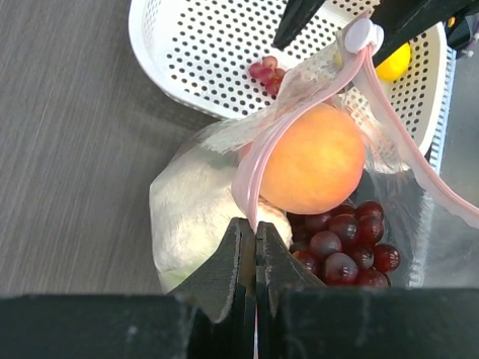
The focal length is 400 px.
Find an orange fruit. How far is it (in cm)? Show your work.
Position in the image: (315, 167)
Edges: (292, 212), (343, 112)
Span in the image = sqrt((343 - 292)**2 + (212 - 112)**2) = 112 px
Actual span ~ 6.7 cm
Depth = focal length * actual span / span in the image = 400 * 6.7 / 112 = 23.9 cm
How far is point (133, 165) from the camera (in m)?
0.425
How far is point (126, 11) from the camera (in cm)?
44.1
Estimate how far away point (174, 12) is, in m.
0.454
